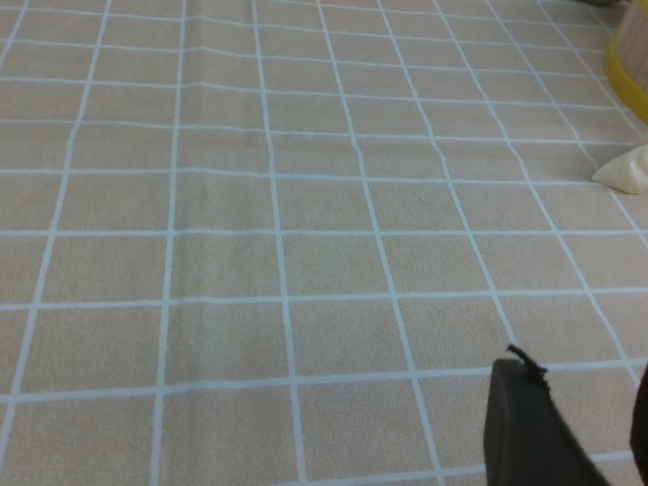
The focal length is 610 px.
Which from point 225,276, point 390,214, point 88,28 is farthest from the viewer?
point 88,28

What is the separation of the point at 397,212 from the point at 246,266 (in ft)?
0.273

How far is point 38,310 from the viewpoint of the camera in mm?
235

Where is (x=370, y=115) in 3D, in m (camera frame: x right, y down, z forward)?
(0.027, -0.075, 0.359)

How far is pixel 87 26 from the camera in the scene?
0.385m

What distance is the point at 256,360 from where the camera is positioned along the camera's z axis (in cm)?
23.1

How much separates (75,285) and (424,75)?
0.852ft

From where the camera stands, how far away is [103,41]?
1.229ft

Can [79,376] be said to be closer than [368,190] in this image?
Yes

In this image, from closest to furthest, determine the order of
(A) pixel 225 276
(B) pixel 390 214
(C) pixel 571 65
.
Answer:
(A) pixel 225 276
(B) pixel 390 214
(C) pixel 571 65

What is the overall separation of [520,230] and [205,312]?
16.1 cm

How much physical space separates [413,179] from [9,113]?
0.207m

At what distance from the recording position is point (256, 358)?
0.760 ft

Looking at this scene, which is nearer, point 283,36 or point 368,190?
point 368,190

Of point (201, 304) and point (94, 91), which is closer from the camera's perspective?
point (201, 304)

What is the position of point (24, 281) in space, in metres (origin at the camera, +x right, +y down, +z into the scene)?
(-0.116, 0.015, 0.243)

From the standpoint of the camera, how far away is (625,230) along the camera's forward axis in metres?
0.315

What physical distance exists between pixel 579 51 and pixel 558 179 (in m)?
0.173

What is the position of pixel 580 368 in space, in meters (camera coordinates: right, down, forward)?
(0.106, 0.052, 0.247)

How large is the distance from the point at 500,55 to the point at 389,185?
0.185 m

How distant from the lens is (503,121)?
0.374 metres

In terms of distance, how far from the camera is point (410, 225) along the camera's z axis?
0.296m

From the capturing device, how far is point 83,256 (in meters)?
0.255
